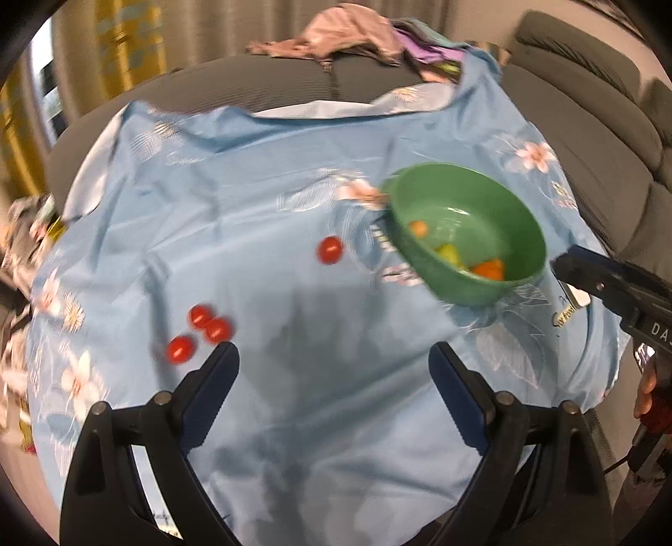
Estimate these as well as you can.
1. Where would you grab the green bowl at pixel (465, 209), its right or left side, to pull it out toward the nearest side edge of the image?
right
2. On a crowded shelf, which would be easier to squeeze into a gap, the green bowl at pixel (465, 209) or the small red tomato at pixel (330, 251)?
the small red tomato
